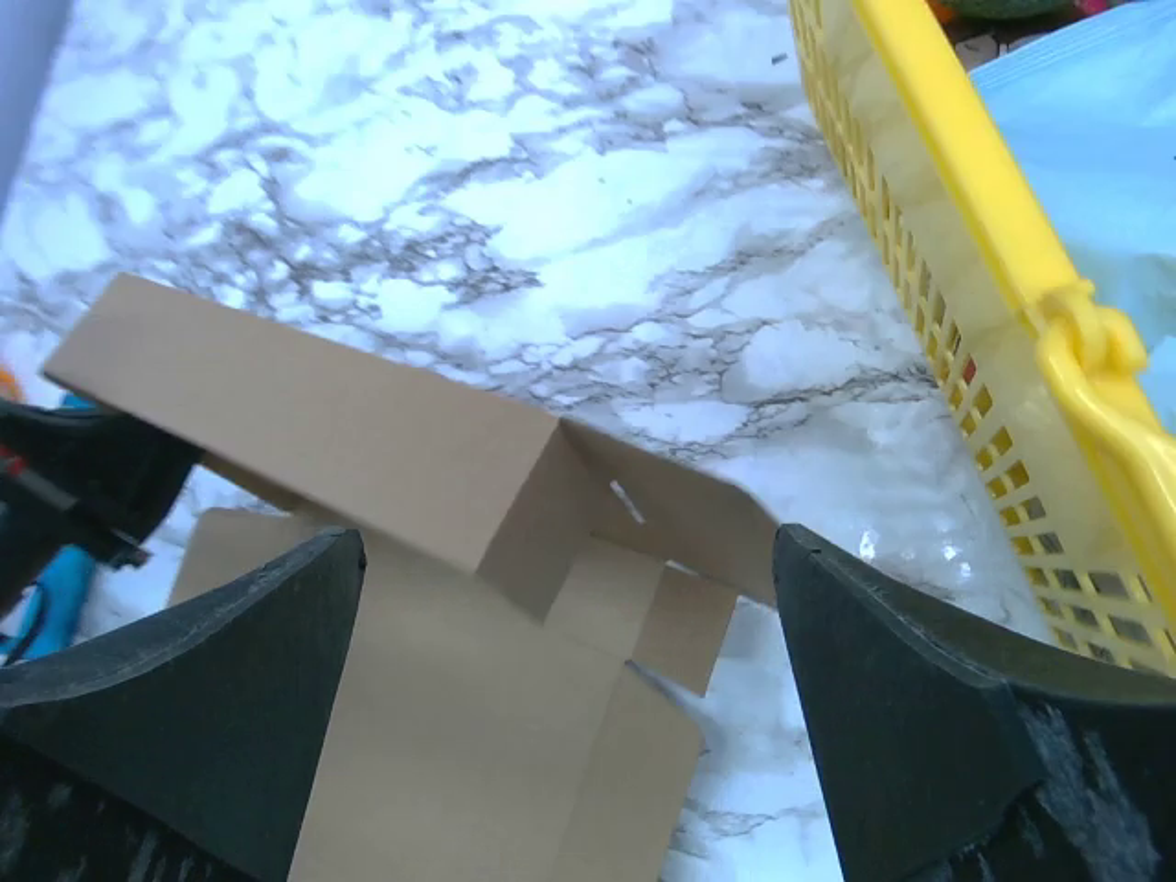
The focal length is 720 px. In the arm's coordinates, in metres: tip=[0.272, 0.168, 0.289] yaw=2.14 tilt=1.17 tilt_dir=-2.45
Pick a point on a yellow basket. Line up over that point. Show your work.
Yellow basket: at (1039, 427)
Going straight down, the gripper lands at: (725, 609)
Gap right in the image ≈ 0.125 m
Gap up in the image ≈ 0.046 m
Image right, in the arm's axes = (cos(yaw), sin(yaw)) = (cos(2.14), sin(2.14)) = (-0.539, 0.842)
Image up, in the arm's axes = (-sin(yaw), cos(yaw)) = (-0.842, -0.539)
Move = gap right × image right + gap up × image up = 0.125 × (-0.539, 0.842) + 0.046 × (-0.842, -0.539) = (-0.106, 0.080) m
Goal = tip + move = (0.272, 0.168) + (-0.106, 0.080) = (0.166, 0.248) m
Length of the move = √((-0.106)² + 0.080²) = 0.133 m
Lined up already (within 0.02 m)? 0.133 ≥ 0.02, so no
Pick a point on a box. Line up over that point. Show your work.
Box: at (548, 555)
Going straight down, the gripper lands at: (725, 609)
Gap right in the image ≈ -0.045 m
Gap up in the image ≈ 0.012 m
Image right, in the arm's axes = (cos(yaw), sin(yaw)) = (cos(2.14), sin(2.14)) = (-0.539, 0.842)
Image up, in the arm's axes = (-sin(yaw), cos(yaw)) = (-0.842, -0.539)
Move = gap right × image right + gap up × image up = -0.045 × (-0.539, 0.842) + 0.012 × (-0.842, -0.539) = (0.014, -0.044) m
Goal = tip + move = (0.272, 0.168) + (0.014, -0.044) = (0.286, 0.124) m
Length of the move = √(0.014² + (-0.044)²) = 0.046 m
Lined up already (within 0.02 m)? 0.046 ≥ 0.02, so no
